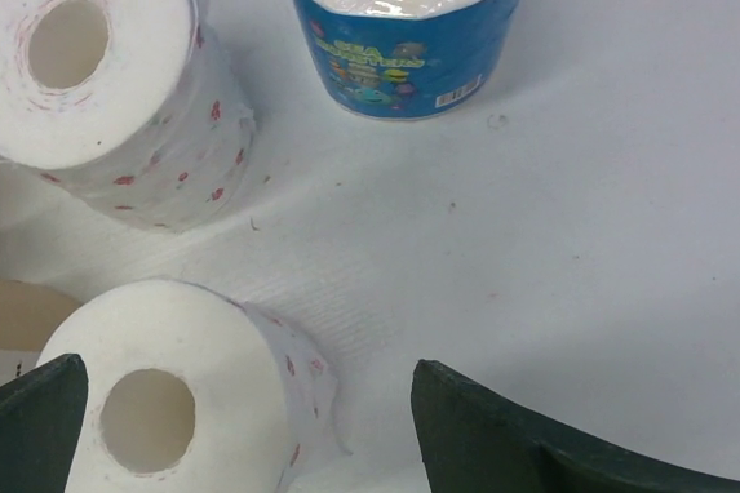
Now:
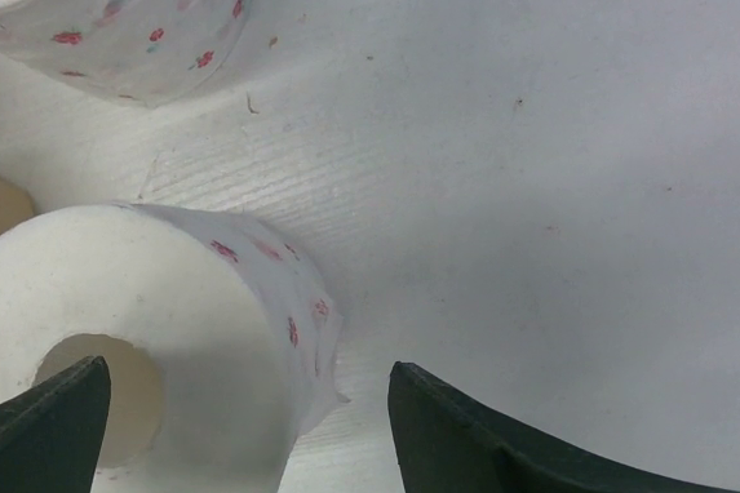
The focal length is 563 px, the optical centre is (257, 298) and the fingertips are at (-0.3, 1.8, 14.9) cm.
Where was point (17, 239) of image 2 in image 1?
[92, 306]
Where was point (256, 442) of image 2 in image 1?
[265, 441]
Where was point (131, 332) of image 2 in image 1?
[172, 365]
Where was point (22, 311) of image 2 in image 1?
[95, 357]
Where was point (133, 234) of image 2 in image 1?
[175, 295]
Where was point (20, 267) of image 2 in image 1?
[94, 327]
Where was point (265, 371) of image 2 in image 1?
[269, 385]
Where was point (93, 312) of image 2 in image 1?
[146, 353]
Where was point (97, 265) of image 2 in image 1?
[149, 319]
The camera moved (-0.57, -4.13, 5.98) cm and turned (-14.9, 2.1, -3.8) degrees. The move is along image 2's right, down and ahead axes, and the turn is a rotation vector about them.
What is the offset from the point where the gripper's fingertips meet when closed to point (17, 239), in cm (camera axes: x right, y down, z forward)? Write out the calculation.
Match in image 1: (92, 306)
Lens distortion: small
Corrected for the turn = (92, 306) rotated by (14.9, -2.1, 3.8) degrees = (68, 144)
Shift in y = 144 - 239 = -95 px
Pixels from centre = 144 - 298 = -154 px
Depth = (focal length * move down - pixels from centre * move ahead) / shift = (563 * (-4.13) - (-154) * 5.98) / (-95) = (-2325.19 - (-920.92)) / (-95) = -1404.27 / (-95) = 14.8 cm
Right of the camera = (x - centre x) * depth / focal length = (17 - 257) * 14.8 / 563 = -6.3 cm
Down from the camera = (y - centre y) * depth / focal length = (239 - 298) * 14.8 / 563 = -1.6 cm
From the fingertips = (right, down, depth) - fingertips = (-6.3, -1.6, 14.8) - (-0.3, 1.8, 14.9) = (-6.0, -3.4, -0.1) cm
Between the fingers? no
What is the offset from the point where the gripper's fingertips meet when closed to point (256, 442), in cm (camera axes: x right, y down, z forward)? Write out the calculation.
Match in image 1: (265, 441)
Lens distortion: small
Corrected for the turn = (265, 441) rotated by (14.9, -2.1, 3.8) degrees = (240, 291)
Shift in y = 291 - 442 = -151 px
Pixels from centre = 291 - 298 = -7 px
Depth = (focal length * move down - pixels from centre * move ahead) / shift = (563 * (-4.13) - (-7) * 5.98) / (-151) = (-2325.19 - (-41.86)) / (-151) = -2283.33 / (-151) = 15.1 cm
Right of the camera = (x - centre x) * depth / focal length = (256 - 257) * 15.1 / 563 = 0.0 cm
Down from the camera = (y - centre y) * depth / focal length = (442 - 298) * 15.1 / 563 = 3.9 cm
From the fingertips = (right, down, depth) - fingertips = (0.0, 3.9, 15.1) - (-0.3, 1.8, 14.9) = (0.3, 2.1, 0.2) cm
Between the fingers? maybe
